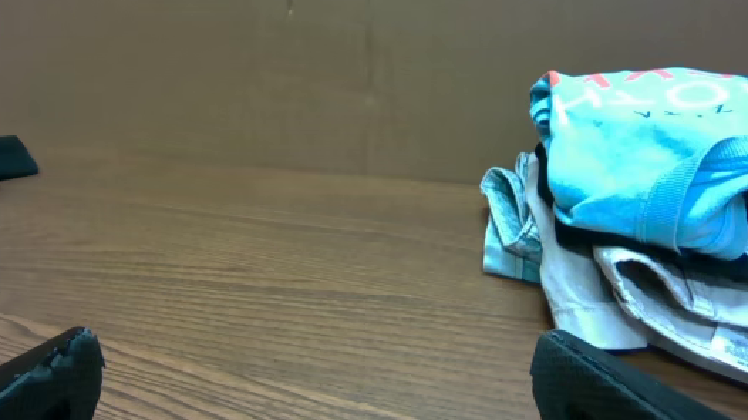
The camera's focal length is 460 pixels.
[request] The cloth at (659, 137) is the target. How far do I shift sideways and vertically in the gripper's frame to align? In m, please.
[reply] Move 0.227 m right and 0.027 m down.
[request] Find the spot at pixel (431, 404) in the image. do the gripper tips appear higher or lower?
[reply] The gripper tips are higher in the image.
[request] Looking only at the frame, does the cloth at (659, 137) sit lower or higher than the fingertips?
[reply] The cloth at (659, 137) is higher in the frame.
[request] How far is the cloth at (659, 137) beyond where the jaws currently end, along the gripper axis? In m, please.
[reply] Roughly 0.220 m ahead of the tips.
